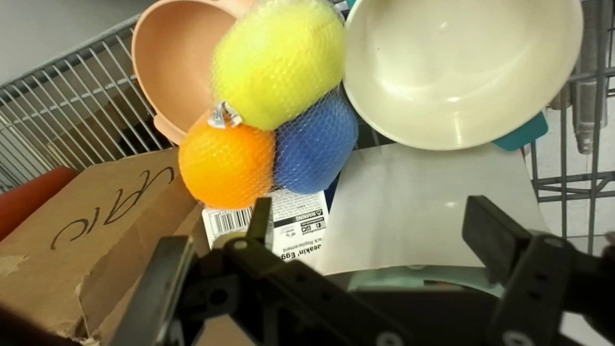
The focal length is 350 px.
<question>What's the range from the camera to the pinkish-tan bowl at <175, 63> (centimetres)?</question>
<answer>29.5</answer>
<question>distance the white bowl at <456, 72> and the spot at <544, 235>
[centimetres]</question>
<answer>14.8</answer>
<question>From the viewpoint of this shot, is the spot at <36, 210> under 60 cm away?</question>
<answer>yes</answer>
